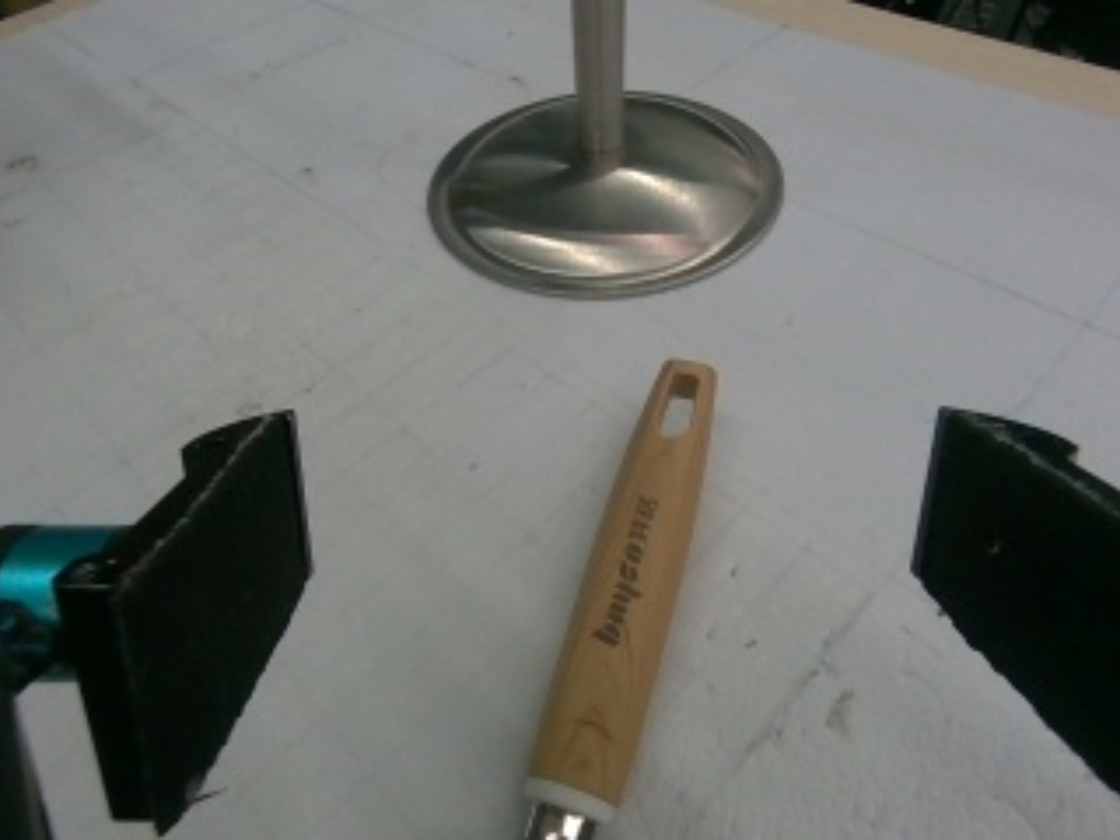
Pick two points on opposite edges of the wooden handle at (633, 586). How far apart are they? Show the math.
Physical size ≈ 2.1 cm
Endpoints: (586, 573), (674, 598)
Size in pixels = √((674 - 586)² + (598 - 573)²) = 91 px
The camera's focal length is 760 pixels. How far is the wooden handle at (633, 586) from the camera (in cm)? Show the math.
Depth = focal length · physical size / size in pixels = 760 · 2.1 / 91 = 17.5 cm
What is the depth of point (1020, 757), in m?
0.166
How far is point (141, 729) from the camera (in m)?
0.063
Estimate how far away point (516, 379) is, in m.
0.254
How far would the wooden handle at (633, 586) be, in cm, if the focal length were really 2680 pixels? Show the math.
Depth = focal length · physical size / size in pixels = 2680 · 2.1 / 91 = 61.8 cm
